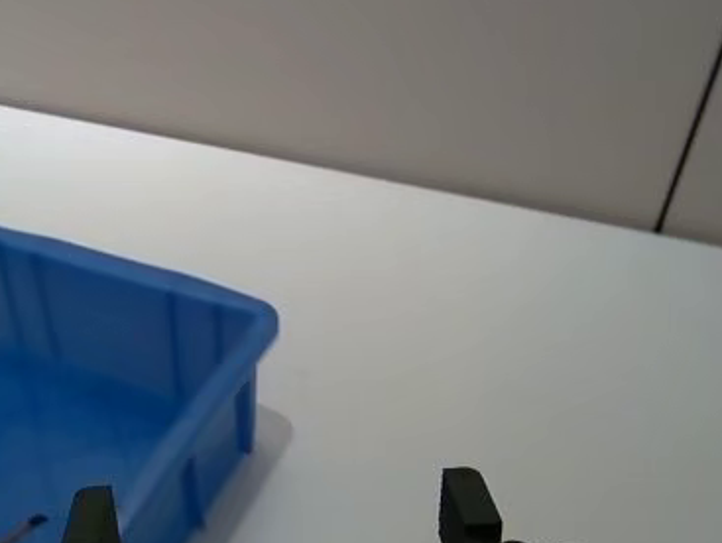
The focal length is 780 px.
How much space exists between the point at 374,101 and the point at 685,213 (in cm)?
22.2

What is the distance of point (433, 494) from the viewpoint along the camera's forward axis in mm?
350

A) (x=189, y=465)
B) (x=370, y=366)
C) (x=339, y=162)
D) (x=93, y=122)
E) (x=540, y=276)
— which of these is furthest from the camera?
(x=93, y=122)

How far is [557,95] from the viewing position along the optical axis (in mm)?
529

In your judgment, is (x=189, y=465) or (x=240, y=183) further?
(x=240, y=183)

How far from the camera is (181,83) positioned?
23.68 inches

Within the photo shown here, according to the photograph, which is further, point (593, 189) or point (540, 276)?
point (593, 189)

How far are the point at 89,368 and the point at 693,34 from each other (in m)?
0.396

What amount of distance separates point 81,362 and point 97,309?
0.040 meters

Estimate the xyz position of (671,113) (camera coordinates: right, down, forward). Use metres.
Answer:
(0.192, -0.098, 0.516)

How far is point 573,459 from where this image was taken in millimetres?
376

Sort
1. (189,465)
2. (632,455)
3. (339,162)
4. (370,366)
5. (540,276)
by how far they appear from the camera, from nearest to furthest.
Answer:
(189,465) → (632,455) → (370,366) → (540,276) → (339,162)

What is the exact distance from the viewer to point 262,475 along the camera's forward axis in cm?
34.8

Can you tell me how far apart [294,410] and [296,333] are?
60 mm

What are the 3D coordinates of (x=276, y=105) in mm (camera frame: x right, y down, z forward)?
(-65, -126, 589)

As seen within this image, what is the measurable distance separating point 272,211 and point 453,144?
138mm

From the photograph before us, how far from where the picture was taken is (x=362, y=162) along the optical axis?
0.595 metres

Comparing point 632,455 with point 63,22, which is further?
point 63,22

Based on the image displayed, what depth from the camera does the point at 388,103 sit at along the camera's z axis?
564 millimetres

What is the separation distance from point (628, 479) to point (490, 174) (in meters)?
0.263

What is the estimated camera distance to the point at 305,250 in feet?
1.644

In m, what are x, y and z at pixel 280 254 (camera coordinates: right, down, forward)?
(-0.052, -0.011, 0.495)

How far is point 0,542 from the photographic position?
0.981 ft
